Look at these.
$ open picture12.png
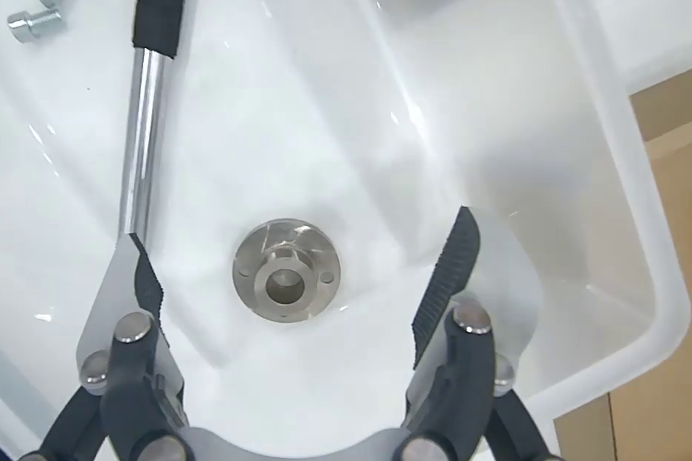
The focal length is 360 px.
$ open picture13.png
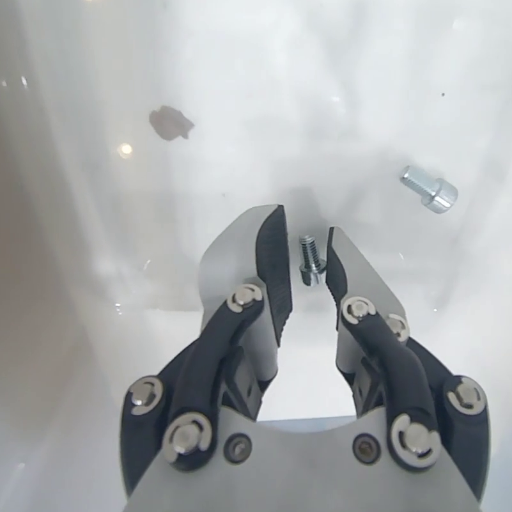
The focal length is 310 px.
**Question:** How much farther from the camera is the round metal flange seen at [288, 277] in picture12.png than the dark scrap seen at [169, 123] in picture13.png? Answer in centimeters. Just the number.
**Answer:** 8.5

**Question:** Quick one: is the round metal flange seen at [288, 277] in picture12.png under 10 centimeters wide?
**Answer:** Yes

